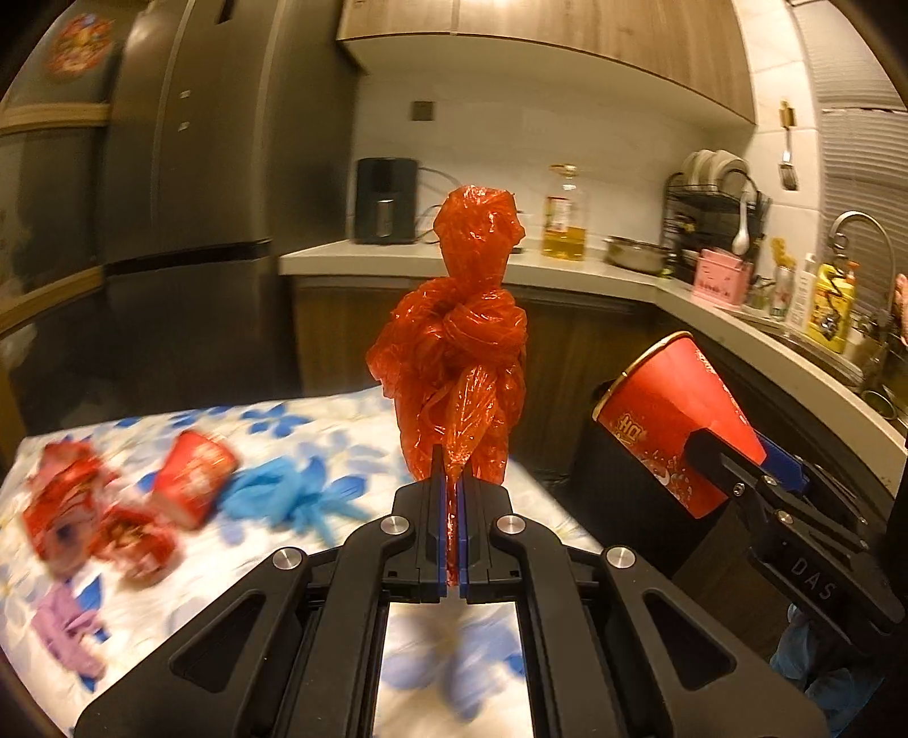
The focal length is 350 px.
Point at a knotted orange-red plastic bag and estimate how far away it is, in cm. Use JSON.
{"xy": [449, 355], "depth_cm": 13.1}
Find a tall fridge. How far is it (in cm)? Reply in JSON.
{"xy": [225, 160], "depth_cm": 57.4}
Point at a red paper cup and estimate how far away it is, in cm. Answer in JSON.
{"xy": [669, 395], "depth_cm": 14.3}
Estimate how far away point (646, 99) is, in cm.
91.4
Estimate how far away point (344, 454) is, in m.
0.372
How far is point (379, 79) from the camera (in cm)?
101.7
